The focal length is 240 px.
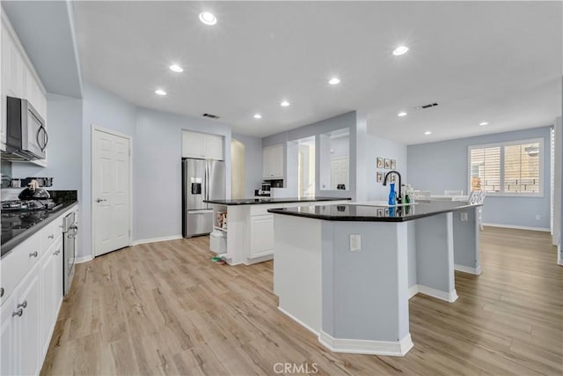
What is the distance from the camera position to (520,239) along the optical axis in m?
5.00

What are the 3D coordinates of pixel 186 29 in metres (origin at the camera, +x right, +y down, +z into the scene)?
(-0.90, -1.51, 2.31)

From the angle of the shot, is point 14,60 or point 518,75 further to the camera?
point 518,75

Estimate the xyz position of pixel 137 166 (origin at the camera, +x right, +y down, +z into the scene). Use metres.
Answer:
(-2.68, -0.39, 4.51)

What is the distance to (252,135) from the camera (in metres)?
7.00

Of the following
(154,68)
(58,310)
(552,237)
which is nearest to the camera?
(58,310)

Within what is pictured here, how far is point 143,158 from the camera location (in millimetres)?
4582

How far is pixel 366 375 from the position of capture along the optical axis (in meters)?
1.42

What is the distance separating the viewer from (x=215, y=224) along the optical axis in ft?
12.9

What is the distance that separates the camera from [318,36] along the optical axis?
2.41m

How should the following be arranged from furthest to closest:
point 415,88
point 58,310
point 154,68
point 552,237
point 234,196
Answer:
point 234,196, point 552,237, point 415,88, point 154,68, point 58,310

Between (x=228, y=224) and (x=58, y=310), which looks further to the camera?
(x=228, y=224)

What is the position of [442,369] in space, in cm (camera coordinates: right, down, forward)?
(98, 110, 147)

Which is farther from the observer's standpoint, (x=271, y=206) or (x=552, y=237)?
(x=552, y=237)

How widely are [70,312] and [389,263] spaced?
269 cm

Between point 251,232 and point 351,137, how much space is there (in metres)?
2.84

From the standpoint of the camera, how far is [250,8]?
79.8 inches

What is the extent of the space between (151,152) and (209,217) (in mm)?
1743

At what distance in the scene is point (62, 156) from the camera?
340 cm

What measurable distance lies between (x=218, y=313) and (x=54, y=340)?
1.15m

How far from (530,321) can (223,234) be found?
3419 millimetres

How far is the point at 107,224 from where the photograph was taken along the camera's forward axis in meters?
3.91

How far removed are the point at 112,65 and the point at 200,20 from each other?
1588 mm
